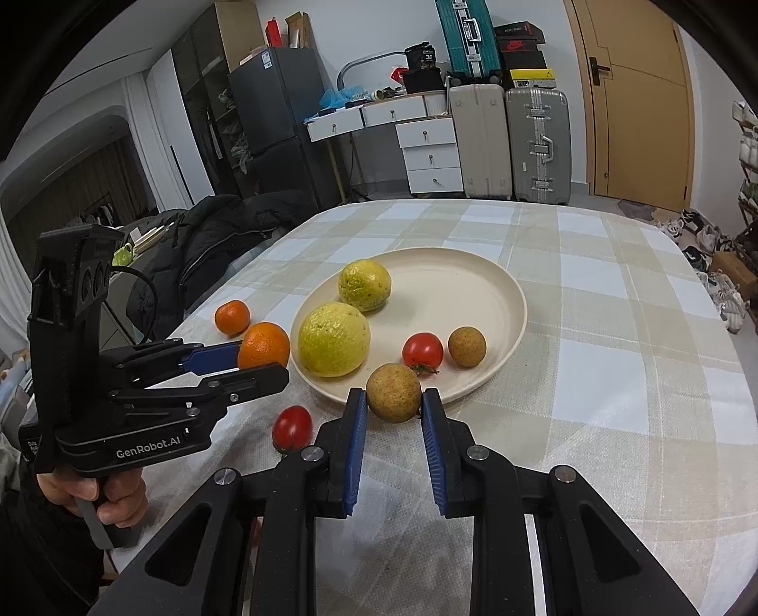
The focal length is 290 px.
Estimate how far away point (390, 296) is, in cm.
29.7
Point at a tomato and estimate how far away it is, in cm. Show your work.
Pixel: (422, 351)
Edges: (402, 353), (443, 353)
Size in the image = 443 - 402 = 41 px
True size ≈ 3.0 cm
Depth = focal length × true size / size in the image = 290 × 3.0 / 41 = 21.2 cm
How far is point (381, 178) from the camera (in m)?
2.612
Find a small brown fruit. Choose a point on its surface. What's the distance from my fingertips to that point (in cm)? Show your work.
Where the fingertips would meet: at (395, 407), depth ≈ 12.9 cm
Small brown fruit: at (467, 345), depth ≈ 19.8 cm
Forward = object depth - fingertip depth = 19.8 - 12.9 = 6.9 cm
Right of the fingertips ≈ 5.1 cm
Down from the fingertips ≈ -2.4 cm
Total distance = √(forward² + right² + down²) = √(6.9² + 5.1² + (-2.4)²) = 8.9 cm
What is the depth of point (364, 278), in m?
0.258
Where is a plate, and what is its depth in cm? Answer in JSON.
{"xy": [443, 289], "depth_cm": 28.6}
